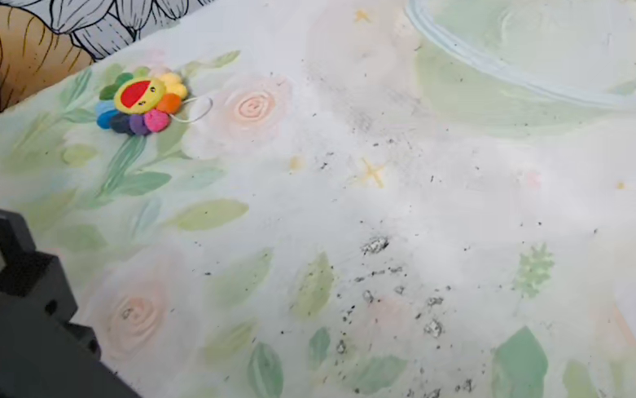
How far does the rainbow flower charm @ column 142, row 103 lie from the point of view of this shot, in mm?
522 mm.

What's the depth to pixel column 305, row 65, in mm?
510 mm.

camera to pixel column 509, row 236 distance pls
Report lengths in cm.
34.4 cm.

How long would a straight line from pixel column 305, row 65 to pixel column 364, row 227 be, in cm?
18.4 cm.

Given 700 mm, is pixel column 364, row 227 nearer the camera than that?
Yes.

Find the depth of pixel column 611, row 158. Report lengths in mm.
346 mm.

